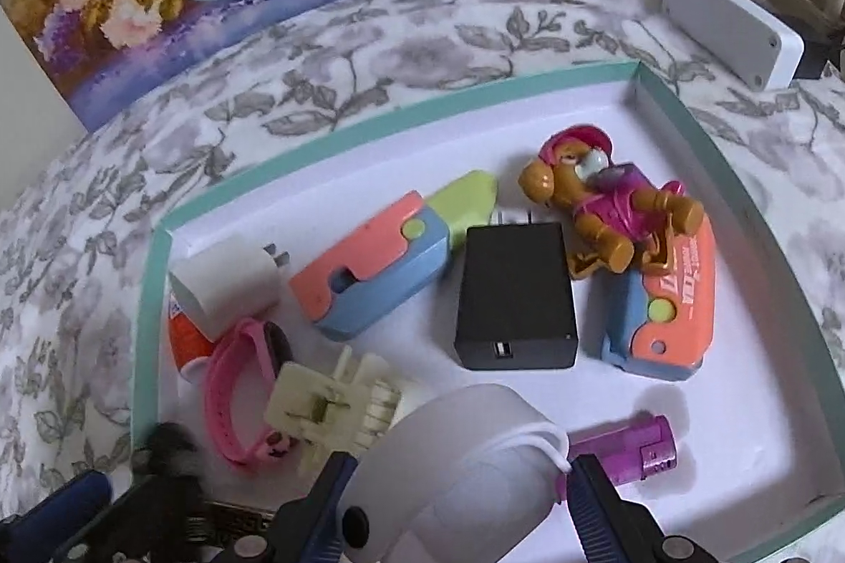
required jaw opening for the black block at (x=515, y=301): 4 cm
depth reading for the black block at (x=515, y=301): 15 cm
